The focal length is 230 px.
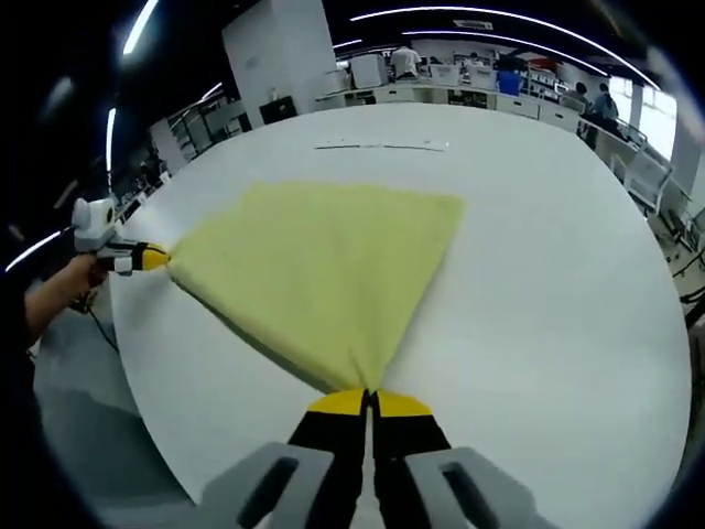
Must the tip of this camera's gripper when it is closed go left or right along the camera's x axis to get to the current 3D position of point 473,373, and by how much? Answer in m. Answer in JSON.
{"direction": "right", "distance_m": 0.057}

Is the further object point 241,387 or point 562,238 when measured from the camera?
point 562,238

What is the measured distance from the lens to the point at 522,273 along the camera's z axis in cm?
16.7

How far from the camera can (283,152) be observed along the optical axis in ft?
1.687

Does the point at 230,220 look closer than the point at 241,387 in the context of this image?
No

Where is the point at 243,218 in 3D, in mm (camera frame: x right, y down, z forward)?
(-172, -90, 288)

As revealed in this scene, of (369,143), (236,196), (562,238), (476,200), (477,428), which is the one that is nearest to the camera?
(477,428)

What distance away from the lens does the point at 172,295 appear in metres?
0.235

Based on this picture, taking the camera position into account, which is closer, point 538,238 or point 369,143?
point 538,238

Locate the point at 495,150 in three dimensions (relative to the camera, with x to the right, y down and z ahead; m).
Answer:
(0.247, -0.250, 0.339)

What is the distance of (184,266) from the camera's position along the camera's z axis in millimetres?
245

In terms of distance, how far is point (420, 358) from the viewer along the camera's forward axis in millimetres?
143

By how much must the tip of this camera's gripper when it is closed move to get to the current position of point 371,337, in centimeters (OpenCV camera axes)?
(-0.7, -1.9, 1.9)

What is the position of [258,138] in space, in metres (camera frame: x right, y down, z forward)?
(-0.487, -0.654, 0.825)

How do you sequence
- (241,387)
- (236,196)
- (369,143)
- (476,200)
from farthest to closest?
(369,143)
(236,196)
(476,200)
(241,387)

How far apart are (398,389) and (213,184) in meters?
0.677

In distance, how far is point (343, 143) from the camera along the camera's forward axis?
45.0cm

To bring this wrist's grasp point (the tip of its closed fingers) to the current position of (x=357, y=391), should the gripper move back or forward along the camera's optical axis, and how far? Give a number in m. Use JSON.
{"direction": "back", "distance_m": 0.023}

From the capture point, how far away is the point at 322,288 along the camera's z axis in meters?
0.179

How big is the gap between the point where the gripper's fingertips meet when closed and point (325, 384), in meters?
0.040

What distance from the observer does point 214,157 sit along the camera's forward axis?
35.48 inches

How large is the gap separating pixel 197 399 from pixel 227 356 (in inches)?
2.03

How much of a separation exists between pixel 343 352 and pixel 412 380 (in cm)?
4.8

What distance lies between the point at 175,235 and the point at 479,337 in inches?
21.39

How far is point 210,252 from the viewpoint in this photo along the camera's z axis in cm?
25.0

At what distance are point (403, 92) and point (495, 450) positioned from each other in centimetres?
244.9

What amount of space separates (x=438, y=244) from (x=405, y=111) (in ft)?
2.287
